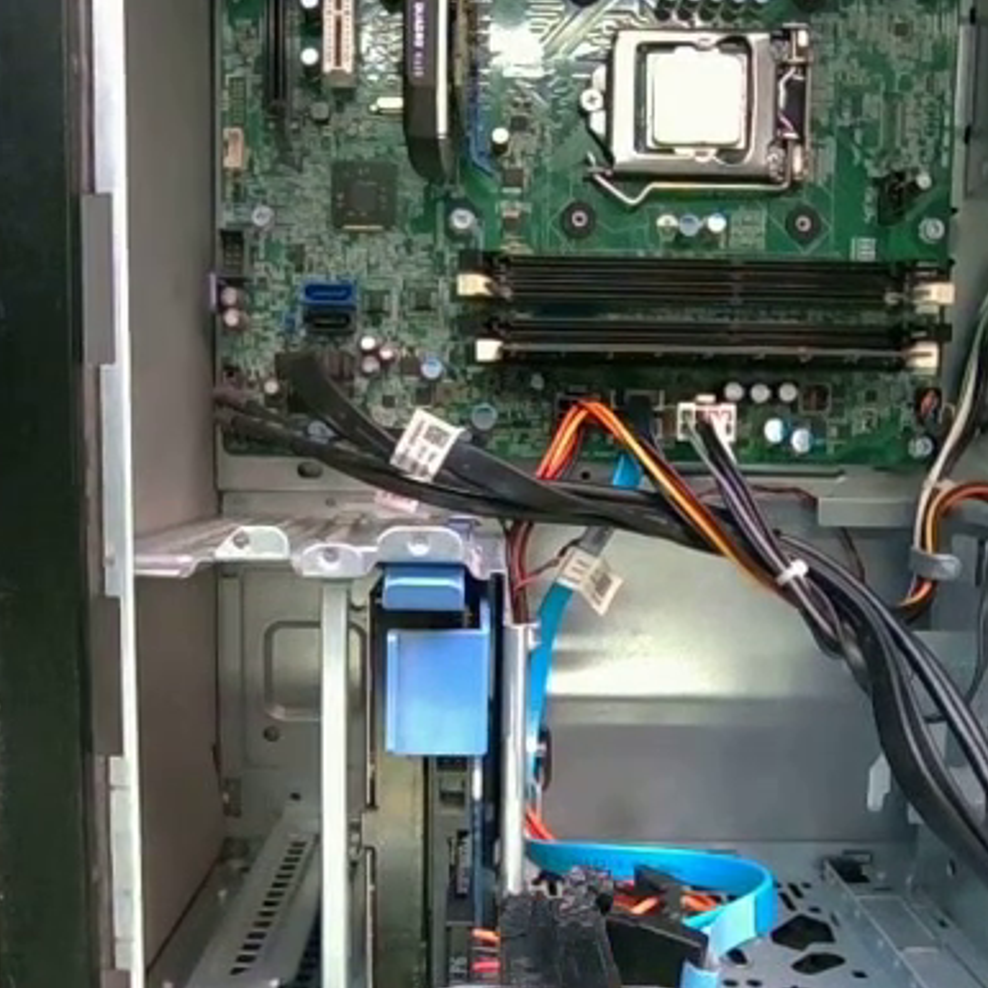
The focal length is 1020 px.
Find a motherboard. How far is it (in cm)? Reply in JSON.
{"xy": [555, 155], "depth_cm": 33.7}
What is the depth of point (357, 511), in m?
0.35
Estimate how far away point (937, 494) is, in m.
0.33
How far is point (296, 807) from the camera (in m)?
0.37
